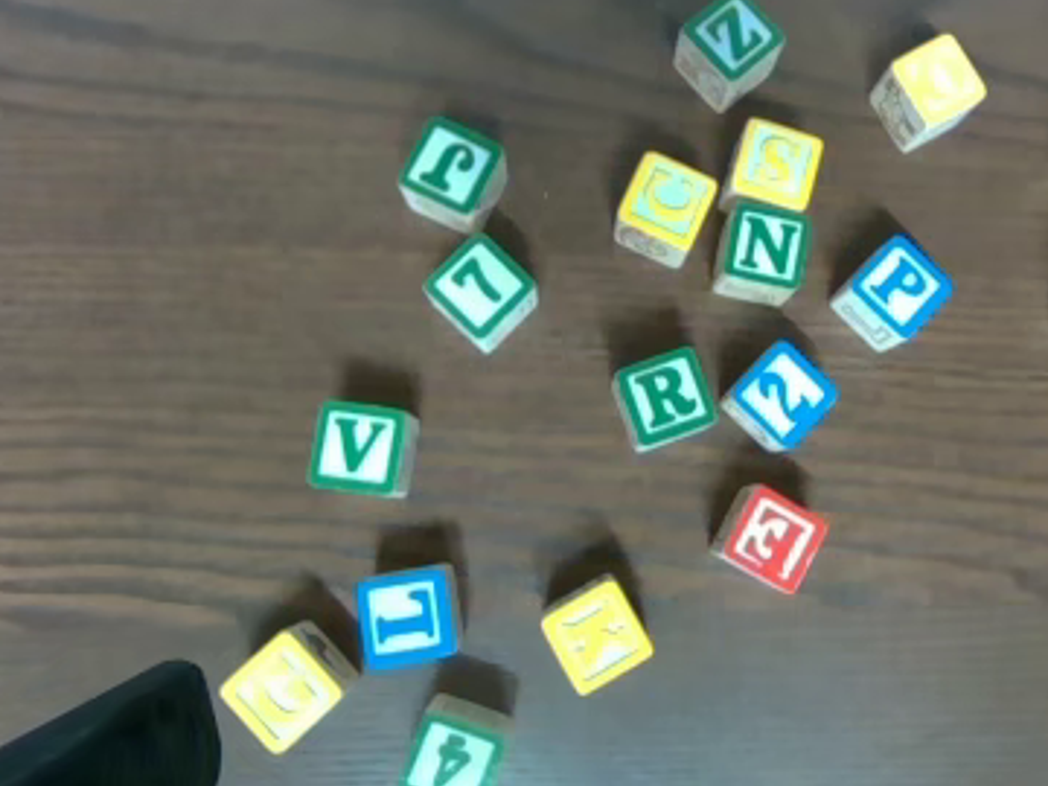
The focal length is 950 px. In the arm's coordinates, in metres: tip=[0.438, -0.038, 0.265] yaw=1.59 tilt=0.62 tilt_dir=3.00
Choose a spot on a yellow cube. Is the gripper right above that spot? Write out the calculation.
Yellow cube: at (592, 627)
Going straight down, the gripper lands at: (577, 588)
Offset right in the picture ≈ 0.005 m
Offset up in the picture ≈ -0.013 m
Picture right, in the arm's axes = (cos(yaw), sin(yaw)) = (cos(1.59), sin(1.59)) = (-0.019, 1.000)
Picture up, in the arm's axes = (-sin(yaw), cos(yaw)) = (-1.000, -0.019)
Move = offset right * picture right + offset up * picture up = 0.005 * (-0.019, 1.000) + (-0.013) * (-1.000, -0.019) = (0.013, 0.005) m
Target = tip + move = (0.438, -0.038) + (0.013, 0.005) = (0.451, -0.033) m
Length of the move = sqrt(0.013^2 + 0.005^2) = 0.014 m
Lined up (within 0.02 m)? 0.014 < 0.02, so yes
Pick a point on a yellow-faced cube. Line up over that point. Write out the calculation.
Yellow-faced cube: at (289, 685)
Going straight down, the gripper lands at: (577, 588)
Offset right in the picture ≈ -0.097 m
Offset up in the picture ≈ -0.033 m
Picture right, in the arm's axes = (cos(yaw), sin(yaw)) = (cos(1.59), sin(1.59)) = (-0.019, 1.000)
Picture up, in the arm's axes = (-sin(yaw), cos(yaw)) = (-1.000, -0.019)
Move = offset right * picture right + offset up * picture up = -0.097 * (-0.019, 1.000) + (-0.033) * (-1.000, -0.019) = (0.035, -0.096) m
Target = tip + move = (0.438, -0.038) + (0.035, -0.096) = (0.473, -0.134) m
Length of the move = sqrt(0.035^2 + (-0.096)^2) = 0.102 m
Already lined up (within 0.02 m)? 0.102 >= 0.02, so no
